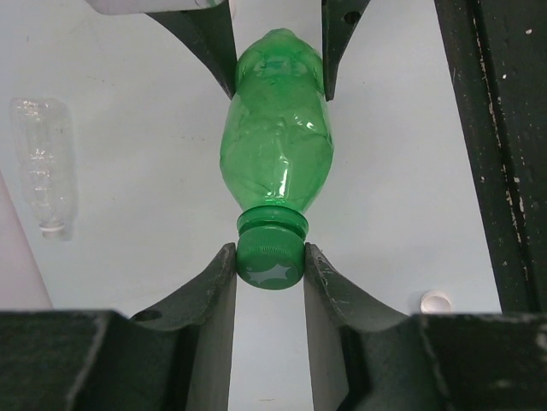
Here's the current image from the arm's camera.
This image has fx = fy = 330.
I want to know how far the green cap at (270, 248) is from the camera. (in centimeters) 13 cm
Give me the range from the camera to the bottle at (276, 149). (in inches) 6 in
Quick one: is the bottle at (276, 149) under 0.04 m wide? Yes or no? no
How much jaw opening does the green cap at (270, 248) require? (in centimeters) 3 cm
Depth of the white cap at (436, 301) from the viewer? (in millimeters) 361 mm
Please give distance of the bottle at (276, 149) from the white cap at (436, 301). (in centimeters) 30 cm
